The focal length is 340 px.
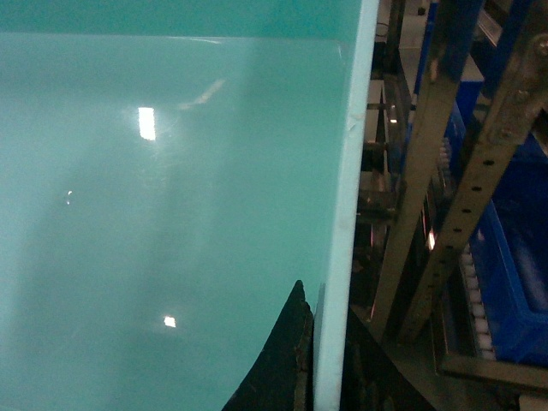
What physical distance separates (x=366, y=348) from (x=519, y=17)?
0.374m

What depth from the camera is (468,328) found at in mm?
724

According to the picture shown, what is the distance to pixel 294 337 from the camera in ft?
0.243

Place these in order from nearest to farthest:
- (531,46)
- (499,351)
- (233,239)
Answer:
(233,239)
(531,46)
(499,351)

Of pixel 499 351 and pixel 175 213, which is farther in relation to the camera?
pixel 499 351

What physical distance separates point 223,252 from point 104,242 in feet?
0.214

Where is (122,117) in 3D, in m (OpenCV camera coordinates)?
(-0.089, -0.053, 0.192)

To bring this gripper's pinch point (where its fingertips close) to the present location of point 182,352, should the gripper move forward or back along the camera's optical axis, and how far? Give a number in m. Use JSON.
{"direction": "forward", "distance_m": 0.062}

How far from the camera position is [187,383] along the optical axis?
0.160 meters

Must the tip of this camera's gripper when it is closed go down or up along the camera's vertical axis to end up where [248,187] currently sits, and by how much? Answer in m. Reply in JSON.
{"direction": "up", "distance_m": 0.035}

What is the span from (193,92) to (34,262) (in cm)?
12.5

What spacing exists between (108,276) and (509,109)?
0.406m

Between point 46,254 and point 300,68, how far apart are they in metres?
0.167

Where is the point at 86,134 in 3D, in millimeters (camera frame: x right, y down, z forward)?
(-110, -44, 193)

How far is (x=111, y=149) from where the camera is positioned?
19.0cm

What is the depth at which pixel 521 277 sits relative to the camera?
0.798 metres

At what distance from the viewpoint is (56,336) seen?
0.173m

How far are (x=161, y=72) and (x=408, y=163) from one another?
35.0 cm

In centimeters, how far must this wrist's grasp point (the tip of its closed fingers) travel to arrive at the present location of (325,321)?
2.8

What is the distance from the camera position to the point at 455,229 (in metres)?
0.551

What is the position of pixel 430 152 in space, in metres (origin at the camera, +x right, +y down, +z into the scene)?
(0.187, -0.075, 0.432)

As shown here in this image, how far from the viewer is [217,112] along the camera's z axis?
185 mm

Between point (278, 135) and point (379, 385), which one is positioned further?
point (278, 135)

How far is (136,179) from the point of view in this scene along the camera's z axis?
0.185 m

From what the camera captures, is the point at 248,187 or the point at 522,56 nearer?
the point at 248,187

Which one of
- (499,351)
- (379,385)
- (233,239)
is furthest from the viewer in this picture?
(499,351)

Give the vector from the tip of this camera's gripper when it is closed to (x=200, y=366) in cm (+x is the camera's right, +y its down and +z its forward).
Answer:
(-4.7, 4.9, 6.0)
